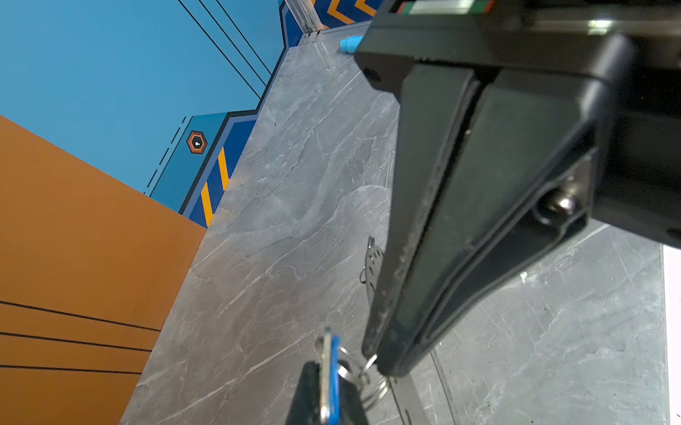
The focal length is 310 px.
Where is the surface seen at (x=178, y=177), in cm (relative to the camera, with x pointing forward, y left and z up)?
(59.1, 31.9, 6.6)

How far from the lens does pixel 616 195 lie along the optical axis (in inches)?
3.65

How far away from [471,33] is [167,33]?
63.5 centimetres

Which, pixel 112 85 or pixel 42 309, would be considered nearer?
pixel 42 309

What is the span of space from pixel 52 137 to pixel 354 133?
474mm

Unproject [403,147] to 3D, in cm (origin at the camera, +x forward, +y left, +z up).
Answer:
(8.6, -1.7, 1.7)

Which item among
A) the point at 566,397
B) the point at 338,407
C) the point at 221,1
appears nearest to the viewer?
the point at 338,407

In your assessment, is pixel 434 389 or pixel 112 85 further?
pixel 112 85

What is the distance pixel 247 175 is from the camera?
67.7 cm

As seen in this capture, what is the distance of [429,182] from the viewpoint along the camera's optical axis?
0.263ft

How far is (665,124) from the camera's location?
0.071 meters

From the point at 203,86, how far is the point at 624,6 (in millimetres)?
677

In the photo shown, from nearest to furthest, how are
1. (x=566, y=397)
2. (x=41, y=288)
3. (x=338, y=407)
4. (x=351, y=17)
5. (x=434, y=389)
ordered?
(x=338, y=407)
(x=566, y=397)
(x=434, y=389)
(x=41, y=288)
(x=351, y=17)

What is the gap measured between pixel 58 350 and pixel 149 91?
0.412 m

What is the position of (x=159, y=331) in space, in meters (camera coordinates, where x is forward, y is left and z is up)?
(0.595, 0.353, -0.216)

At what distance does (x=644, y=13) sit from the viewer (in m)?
0.063

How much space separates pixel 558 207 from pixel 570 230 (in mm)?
18

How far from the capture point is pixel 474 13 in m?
0.081

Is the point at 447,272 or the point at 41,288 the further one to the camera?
the point at 41,288

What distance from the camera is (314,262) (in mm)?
520

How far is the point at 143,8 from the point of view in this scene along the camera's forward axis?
501mm

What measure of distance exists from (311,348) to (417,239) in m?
0.426

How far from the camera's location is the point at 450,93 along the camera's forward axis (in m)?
0.078
